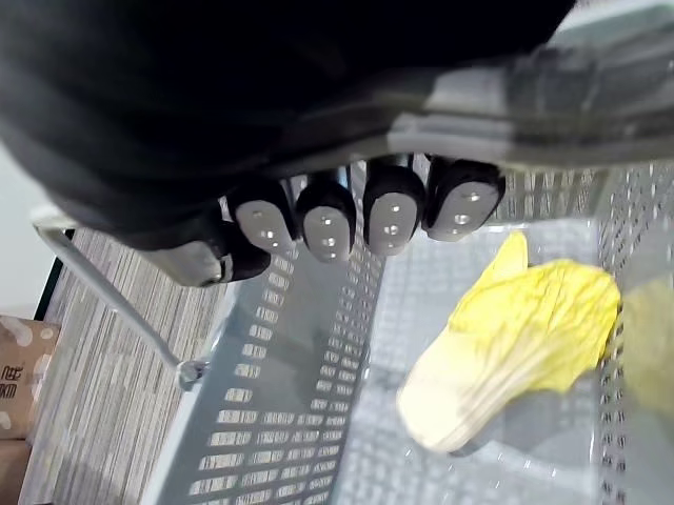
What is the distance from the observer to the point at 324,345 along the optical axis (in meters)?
0.272

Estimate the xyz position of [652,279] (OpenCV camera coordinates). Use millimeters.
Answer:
(161, 7, 156)

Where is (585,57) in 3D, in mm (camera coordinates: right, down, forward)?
(41, -33, 50)

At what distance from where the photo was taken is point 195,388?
0.572 feet

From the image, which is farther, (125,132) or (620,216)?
(620,216)

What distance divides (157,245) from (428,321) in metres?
0.288

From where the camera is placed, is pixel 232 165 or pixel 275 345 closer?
pixel 232 165

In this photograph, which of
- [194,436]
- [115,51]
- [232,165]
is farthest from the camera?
[194,436]

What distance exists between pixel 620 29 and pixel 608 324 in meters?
0.188

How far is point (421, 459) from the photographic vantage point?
0.269 metres

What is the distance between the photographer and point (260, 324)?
213 millimetres

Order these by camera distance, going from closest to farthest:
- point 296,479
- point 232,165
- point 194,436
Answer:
point 232,165 < point 194,436 < point 296,479

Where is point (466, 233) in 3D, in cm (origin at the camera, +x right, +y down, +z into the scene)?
(4.0, -0.9, 9.2)

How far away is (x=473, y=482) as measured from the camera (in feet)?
0.794

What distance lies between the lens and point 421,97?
56 mm

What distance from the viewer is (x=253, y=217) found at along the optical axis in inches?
3.30

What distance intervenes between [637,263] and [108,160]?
0.242 metres

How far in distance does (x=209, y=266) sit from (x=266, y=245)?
0.70 inches

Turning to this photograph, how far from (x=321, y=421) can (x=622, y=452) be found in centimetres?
19.6

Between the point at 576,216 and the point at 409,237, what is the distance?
0.884ft

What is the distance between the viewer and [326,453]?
0.924 ft

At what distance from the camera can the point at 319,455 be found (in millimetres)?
273

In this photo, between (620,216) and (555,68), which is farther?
(620,216)
